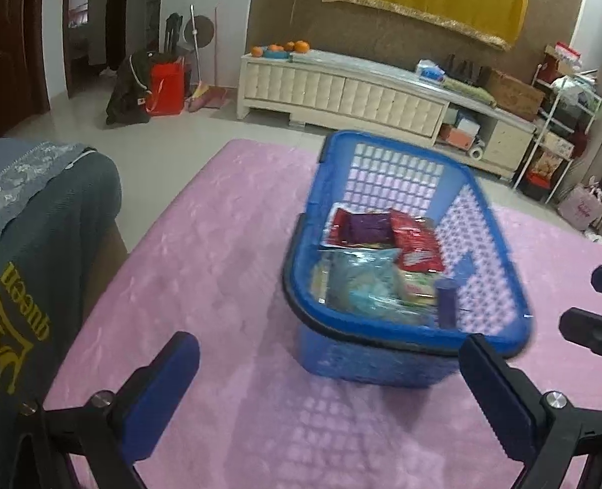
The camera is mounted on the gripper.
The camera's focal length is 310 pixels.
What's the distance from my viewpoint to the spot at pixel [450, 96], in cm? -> Approx. 133.2 cm
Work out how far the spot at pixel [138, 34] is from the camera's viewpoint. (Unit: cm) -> Approx. 226.0 cm
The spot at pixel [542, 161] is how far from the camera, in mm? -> Approx. 1372 mm
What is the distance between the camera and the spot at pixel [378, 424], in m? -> Approx. 0.228 m
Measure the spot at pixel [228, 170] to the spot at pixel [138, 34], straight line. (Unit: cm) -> Approx. 312.7 cm
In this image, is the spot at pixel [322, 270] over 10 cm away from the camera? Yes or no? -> Yes
